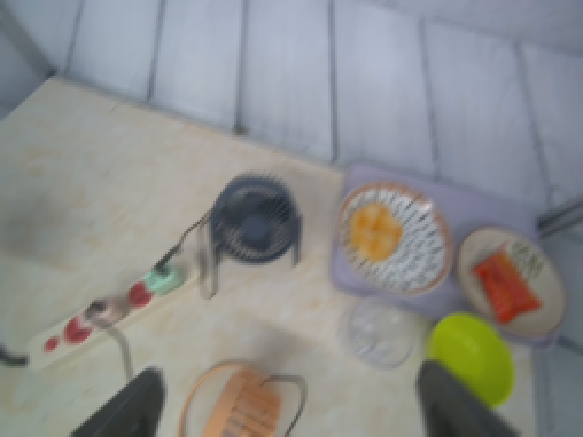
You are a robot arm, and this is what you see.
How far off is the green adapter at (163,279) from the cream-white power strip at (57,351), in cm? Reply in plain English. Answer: Roughly 18.0 cm in a straight line.
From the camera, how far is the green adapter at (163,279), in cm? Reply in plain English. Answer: Around 32.9 cm.
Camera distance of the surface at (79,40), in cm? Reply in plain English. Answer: About 55.0 cm.
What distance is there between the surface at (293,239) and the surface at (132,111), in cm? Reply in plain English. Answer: approx 48.8 cm
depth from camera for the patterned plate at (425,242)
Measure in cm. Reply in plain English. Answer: It's 45.7 cm away.
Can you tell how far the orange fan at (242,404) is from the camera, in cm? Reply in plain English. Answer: Roughly 23.5 cm from the viewpoint.
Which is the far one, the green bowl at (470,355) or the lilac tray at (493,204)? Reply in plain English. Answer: The more distant is the lilac tray.
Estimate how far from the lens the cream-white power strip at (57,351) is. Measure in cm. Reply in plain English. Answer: Roughly 31.9 cm.
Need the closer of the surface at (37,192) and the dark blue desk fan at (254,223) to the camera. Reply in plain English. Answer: The dark blue desk fan at (254,223) sits closer.
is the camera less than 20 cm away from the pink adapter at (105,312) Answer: Nope
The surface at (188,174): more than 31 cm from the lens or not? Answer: Yep
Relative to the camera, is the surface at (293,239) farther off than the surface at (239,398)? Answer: Yep
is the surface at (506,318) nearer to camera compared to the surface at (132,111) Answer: Yep
